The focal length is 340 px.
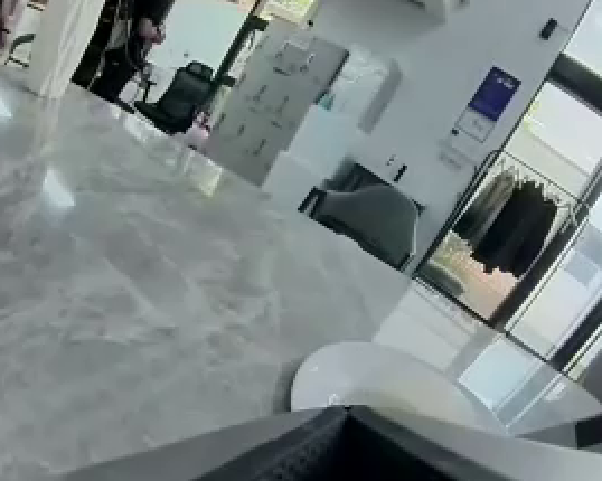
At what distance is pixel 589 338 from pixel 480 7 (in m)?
3.460

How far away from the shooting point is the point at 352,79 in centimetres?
282.4

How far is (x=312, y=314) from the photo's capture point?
284mm

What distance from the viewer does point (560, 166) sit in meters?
2.590

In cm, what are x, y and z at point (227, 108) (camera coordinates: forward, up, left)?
(321.9, 129.3, 73.9)

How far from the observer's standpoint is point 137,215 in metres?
0.278

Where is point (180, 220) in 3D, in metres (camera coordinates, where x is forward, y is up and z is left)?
(0.312, 0.019, 0.113)

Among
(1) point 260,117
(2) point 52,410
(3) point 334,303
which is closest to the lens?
(2) point 52,410

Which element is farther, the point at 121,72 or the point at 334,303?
the point at 121,72

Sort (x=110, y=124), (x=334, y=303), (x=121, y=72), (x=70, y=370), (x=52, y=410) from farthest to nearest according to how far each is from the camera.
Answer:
1. (x=121, y=72)
2. (x=110, y=124)
3. (x=334, y=303)
4. (x=70, y=370)
5. (x=52, y=410)

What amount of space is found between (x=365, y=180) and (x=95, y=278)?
2.802m

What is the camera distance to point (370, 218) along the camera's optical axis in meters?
1.535

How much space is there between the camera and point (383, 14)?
2.949 metres

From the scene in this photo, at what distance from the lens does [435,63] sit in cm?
280.0

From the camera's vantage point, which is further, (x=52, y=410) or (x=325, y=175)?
(x=325, y=175)

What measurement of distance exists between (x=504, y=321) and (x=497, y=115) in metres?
1.998

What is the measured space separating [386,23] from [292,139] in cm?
154.3

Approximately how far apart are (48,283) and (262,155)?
3051mm

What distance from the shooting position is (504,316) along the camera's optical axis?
295.3 cm

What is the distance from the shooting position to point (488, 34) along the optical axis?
100.96 inches

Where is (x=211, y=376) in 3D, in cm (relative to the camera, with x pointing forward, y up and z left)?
(17.3, -7.3, 4.9)

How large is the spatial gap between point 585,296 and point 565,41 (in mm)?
2471

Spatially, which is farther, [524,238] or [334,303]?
[524,238]
